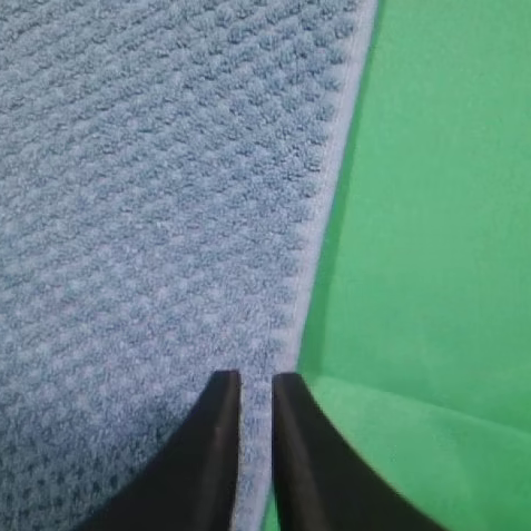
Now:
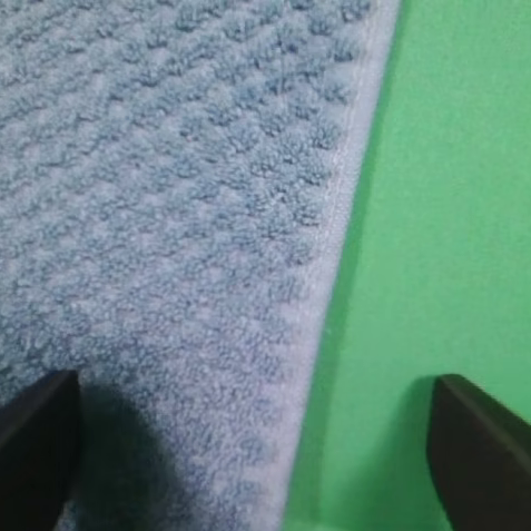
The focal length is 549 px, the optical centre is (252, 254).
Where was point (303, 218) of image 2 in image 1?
[310, 166]
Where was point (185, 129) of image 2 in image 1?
[233, 107]
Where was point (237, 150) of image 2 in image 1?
[267, 122]
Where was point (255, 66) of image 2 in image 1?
[279, 66]
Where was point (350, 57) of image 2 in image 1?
[340, 61]
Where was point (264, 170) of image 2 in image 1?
[284, 135]
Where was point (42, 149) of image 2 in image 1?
[139, 120]
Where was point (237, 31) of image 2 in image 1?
[267, 44]
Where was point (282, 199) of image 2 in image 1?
[296, 154]
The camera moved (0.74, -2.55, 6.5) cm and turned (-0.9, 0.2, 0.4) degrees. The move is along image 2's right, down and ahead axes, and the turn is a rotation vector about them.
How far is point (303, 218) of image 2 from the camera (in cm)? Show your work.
Same point in image 1: (310, 166)
Lens distortion: small
Corrected for the turn = (310, 166) rotated by (0.9, -0.2, -0.4) degrees = (308, 157)
Shift in y = 157 - 218 = -61 px
Pixels from centre = 157 - 254 = -97 px
Depth = (focal length * move down - pixels from centre * move ahead) / shift = (549 * (-2.55) - (-97) * 6.5) / (-61) = (-1399.95 - (-630.5)) / (-61) = -769.45 / (-61) = 12.6 cm
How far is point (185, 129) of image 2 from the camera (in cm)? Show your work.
Same point in image 1: (233, 107)
Lens distortion: small
Corrected for the turn = (233, 107) rotated by (0.9, -0.2, -0.4) degrees = (230, 98)
Shift in x = 230 - 185 = 45 px
Pixels from centre = 230 - 252 = -22 px
Depth = (focal length * move right - pixels from centre * move ahead) / shift = (549 * 0.74 - (-22) * 6.5) / 45 = (406.26 - (-143)) / 45 = 549.26 / 45 = 12.2 cm
